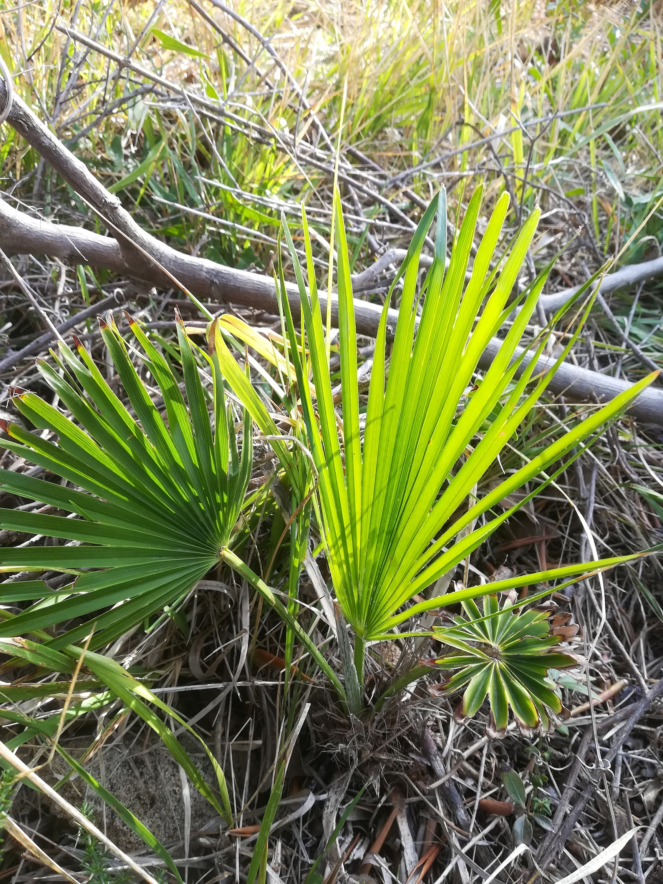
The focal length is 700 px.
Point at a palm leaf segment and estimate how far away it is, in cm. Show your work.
Location: (421, 417)
Opposite edges: (364, 640), (477, 191)
Span in the image = √((477 − 364)² + (640 − 191)²) = 463 px
Physical span ≈ 29.8 cm
Depth = focal length × physical span / span in the image = 700 × 29.8 / 463 = 45.1 cm
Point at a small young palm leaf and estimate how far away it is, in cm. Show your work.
Location: (505, 664)
Opposite edges: (468, 600), (544, 729)
Span in the image = √((544 − 468)² + (729 − 600)²) = 150 px
Physical span ≈ 10.4 cm
Depth = focal length × physical span / span in the image = 700 × 10.4 / 150 = 48.5 cm
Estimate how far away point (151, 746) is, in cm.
57.9
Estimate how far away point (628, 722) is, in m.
0.620
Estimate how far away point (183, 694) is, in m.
0.616
